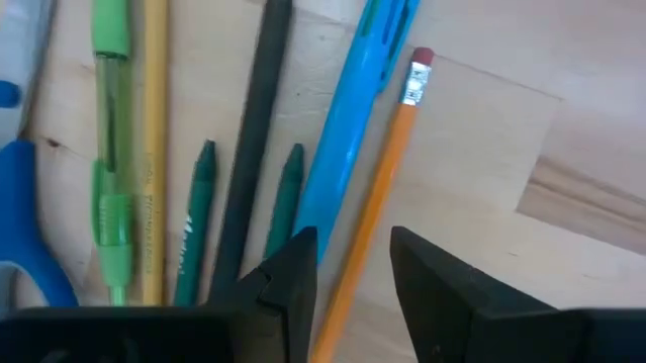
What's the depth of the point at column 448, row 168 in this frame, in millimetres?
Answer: approximately 122 mm
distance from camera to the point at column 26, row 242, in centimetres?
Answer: approximately 12.7 cm
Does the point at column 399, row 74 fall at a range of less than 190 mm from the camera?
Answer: yes
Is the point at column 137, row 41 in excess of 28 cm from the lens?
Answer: no
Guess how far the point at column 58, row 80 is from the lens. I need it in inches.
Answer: approximately 4.9 in
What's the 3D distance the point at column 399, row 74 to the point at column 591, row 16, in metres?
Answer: approximately 0.068 m
